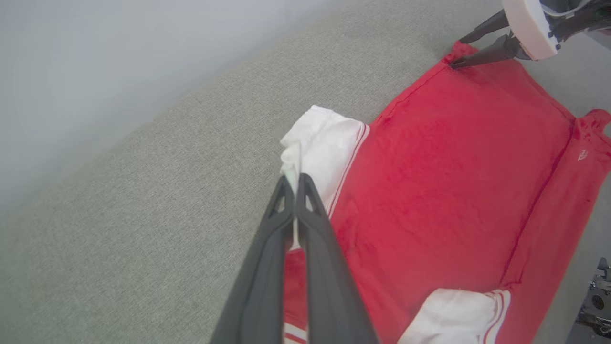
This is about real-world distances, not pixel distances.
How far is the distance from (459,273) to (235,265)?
218 mm

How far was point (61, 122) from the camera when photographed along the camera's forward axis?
0.382 m

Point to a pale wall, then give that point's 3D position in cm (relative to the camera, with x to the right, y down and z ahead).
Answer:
(95, 72), at (-34.7, -14.9, 37.0)

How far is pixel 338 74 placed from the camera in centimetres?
33.4

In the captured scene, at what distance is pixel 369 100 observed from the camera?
1.017 ft

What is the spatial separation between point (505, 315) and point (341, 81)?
311 millimetres

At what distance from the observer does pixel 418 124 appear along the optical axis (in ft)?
0.950

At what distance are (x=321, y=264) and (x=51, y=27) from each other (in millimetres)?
474

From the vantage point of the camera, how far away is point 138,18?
1.186 feet

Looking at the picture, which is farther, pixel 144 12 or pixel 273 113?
pixel 144 12

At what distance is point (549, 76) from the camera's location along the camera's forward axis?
34.1 centimetres

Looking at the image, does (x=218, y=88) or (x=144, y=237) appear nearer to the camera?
(x=144, y=237)

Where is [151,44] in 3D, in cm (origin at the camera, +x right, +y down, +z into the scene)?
(-27.1, -20.8, 39.9)

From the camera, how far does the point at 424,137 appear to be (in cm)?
28.2

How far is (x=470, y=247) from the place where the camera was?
23.2 cm

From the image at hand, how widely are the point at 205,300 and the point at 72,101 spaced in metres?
0.410

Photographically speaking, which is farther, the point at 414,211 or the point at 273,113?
the point at 273,113

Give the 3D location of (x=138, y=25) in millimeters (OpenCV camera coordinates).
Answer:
(-273, -223, 368)
